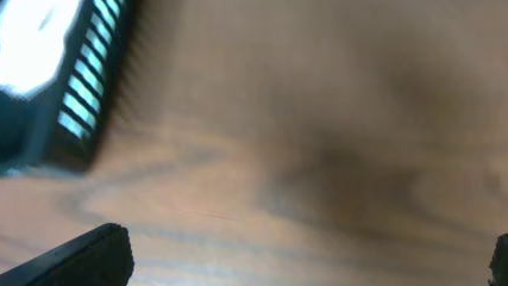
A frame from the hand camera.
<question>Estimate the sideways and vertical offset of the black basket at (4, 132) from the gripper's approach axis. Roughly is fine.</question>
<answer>22 cm left / 6 cm down.</answer>
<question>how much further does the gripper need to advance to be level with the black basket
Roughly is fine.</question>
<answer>18 cm.</answer>
